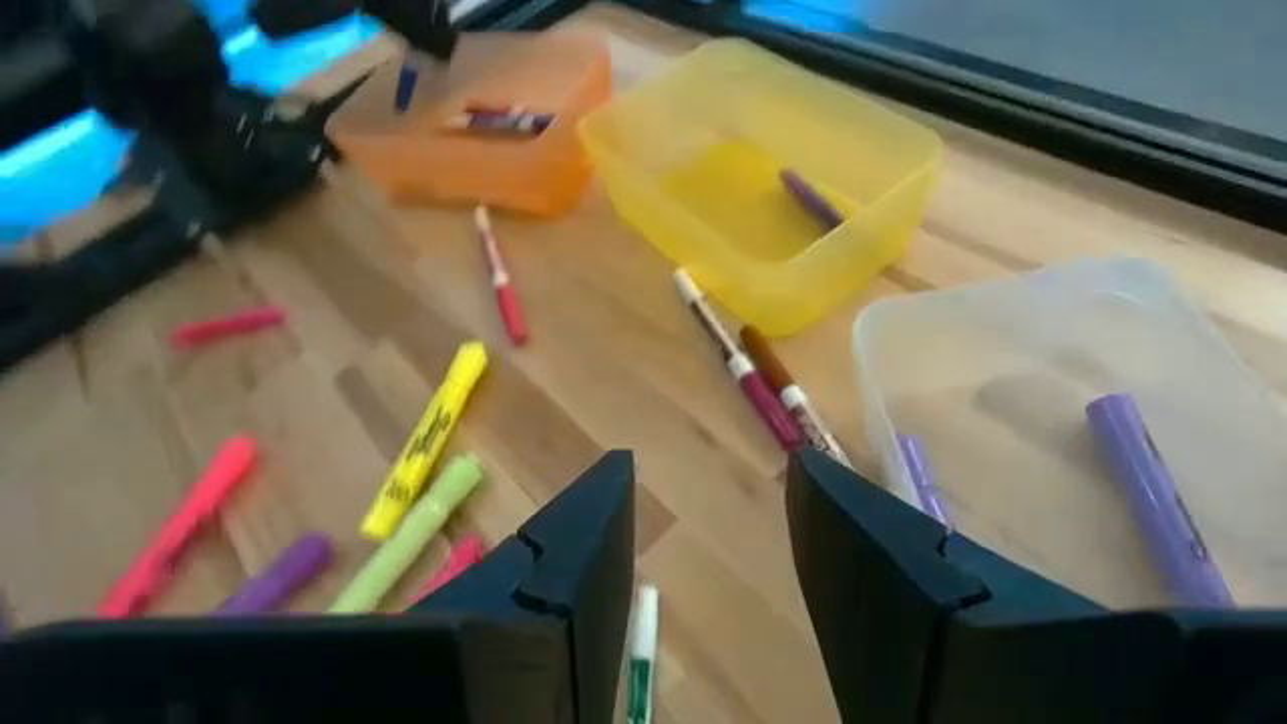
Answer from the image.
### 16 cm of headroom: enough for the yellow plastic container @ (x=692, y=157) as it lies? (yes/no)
Yes.

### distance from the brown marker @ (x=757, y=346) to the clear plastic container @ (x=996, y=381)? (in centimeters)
11.6

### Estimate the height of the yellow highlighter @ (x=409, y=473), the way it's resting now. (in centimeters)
1.7

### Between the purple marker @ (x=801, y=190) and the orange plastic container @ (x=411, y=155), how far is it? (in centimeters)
26.3

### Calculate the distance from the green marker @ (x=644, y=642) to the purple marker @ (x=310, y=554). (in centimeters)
17.4

